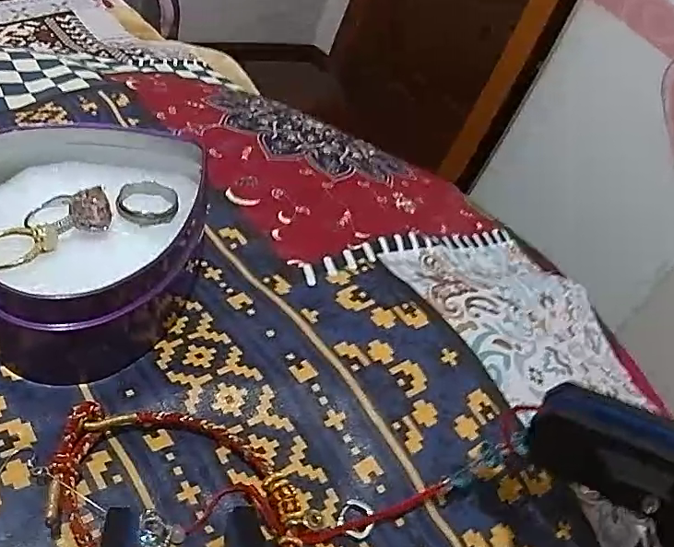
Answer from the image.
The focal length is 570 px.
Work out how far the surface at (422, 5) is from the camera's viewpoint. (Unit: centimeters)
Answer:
Somewhere near 181.3 centimeters.
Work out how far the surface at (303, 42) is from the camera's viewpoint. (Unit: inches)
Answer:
84.9 inches or so.
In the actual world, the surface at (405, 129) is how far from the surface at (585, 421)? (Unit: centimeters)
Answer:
About 196.0 centimeters.
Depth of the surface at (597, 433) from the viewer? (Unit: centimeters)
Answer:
The surface at (597, 433) sits about 12.8 centimeters away.
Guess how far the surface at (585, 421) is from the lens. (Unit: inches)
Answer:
Maybe 5.2 inches.
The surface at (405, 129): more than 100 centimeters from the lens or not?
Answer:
Yes.
